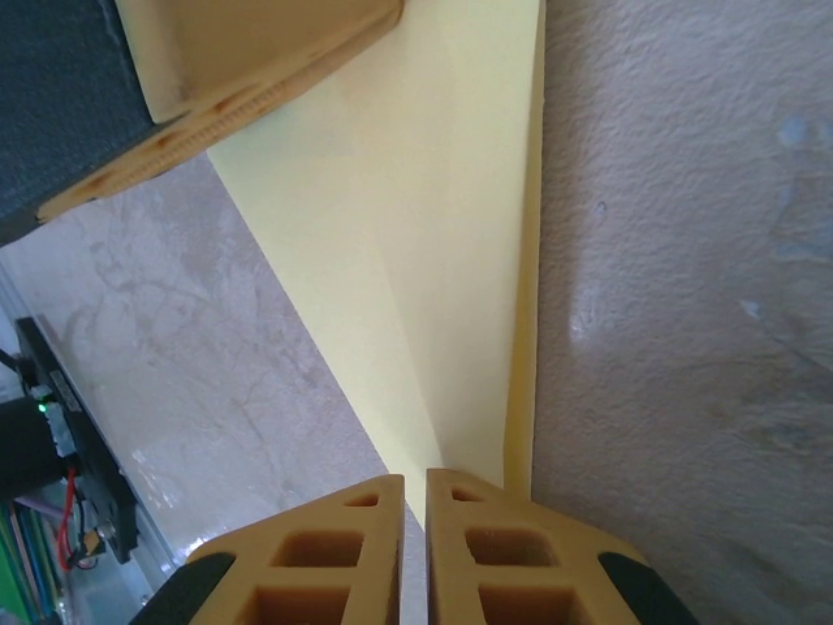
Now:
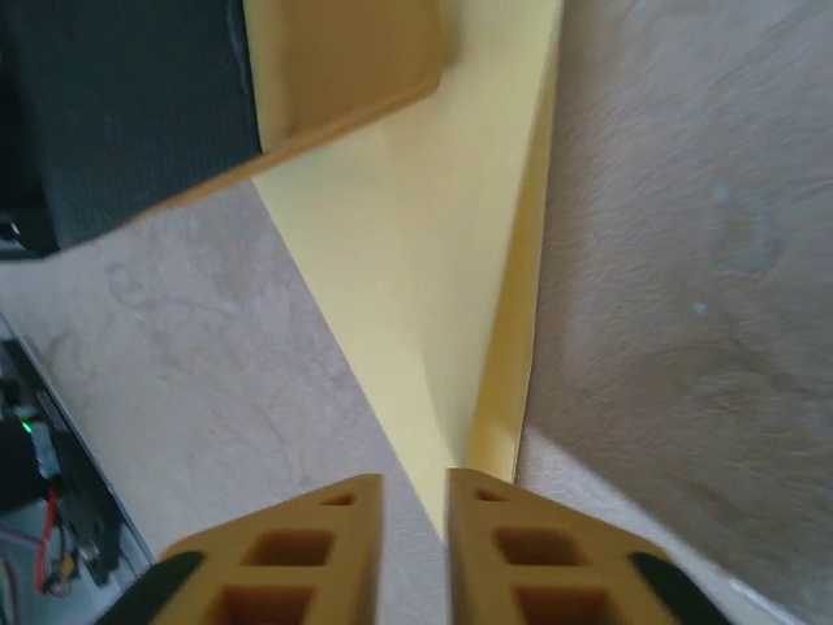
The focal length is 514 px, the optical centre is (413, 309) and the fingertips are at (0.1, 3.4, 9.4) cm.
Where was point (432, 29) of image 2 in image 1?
out of view
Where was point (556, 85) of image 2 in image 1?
out of view
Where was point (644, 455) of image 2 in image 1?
[668, 499]
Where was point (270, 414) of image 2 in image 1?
[247, 409]
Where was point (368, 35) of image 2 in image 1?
out of view
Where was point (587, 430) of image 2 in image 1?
[593, 461]
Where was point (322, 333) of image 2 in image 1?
[290, 324]
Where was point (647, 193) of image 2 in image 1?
[674, 140]
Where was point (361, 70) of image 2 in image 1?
out of view
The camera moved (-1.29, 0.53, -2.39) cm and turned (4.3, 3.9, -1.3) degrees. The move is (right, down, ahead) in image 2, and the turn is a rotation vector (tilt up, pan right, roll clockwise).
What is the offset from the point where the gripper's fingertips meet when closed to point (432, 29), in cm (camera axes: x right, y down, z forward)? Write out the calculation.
In image 1: out of view, so can't triangulate
Estimated depth ≈ 8.8 cm
Right of the camera = (x − centre x) × depth ÷ focal length = (432 − 413) × 8.8 ÷ 514 = 0.3 cm
Down from the camera = (y − centre y) × depth ÷ focal length = (29 − 309) × 8.8 ÷ 514 = -4.8 cm
From the fingertips = (right, down, depth) − fingertips = (0.3, -4.8, 8.8) − (0.1, 3.4, 9.4) = (0.2, -8.2, -0.6) cm
Is that point where the fingertips would close? no
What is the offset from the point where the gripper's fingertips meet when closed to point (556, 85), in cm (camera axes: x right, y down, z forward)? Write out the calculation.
In image 1: out of view, so can't triangulate
Estimated depth ≈ 9.2 cm
Right of the camera = (x − centre x) × depth ÷ focal length = (556 − 413) × 9.2 ÷ 514 = 2.6 cm
Down from the camera = (y − centre y) × depth ÷ focal length = (85 − 309) × 9.2 ÷ 514 = -4.0 cm
From the fingertips = (right, down, depth) − fingertips = (2.6, -4.0, 9.2) − (0.1, 3.4, 9.4) = (2.5, -7.4, -0.2) cm
Is that point where the fingertips would close? no
